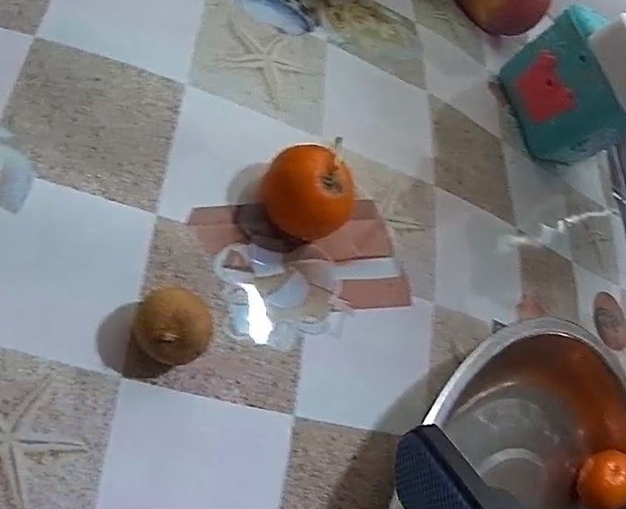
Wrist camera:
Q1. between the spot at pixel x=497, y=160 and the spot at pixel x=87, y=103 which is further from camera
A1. The farther one is the spot at pixel x=497, y=160.

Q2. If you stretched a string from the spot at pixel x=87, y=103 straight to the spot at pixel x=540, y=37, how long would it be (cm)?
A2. That's roughly 28.3 cm.

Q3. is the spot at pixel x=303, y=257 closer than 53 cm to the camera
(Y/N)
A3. Y

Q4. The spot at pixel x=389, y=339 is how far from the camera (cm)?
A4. Somewhere near 23.2 cm.

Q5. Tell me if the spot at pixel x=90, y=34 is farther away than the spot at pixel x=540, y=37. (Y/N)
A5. N

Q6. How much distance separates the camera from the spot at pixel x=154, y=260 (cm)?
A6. Maybe 18.8 cm.

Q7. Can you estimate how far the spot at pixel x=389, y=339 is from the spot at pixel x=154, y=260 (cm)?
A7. They're about 10.4 cm apart.

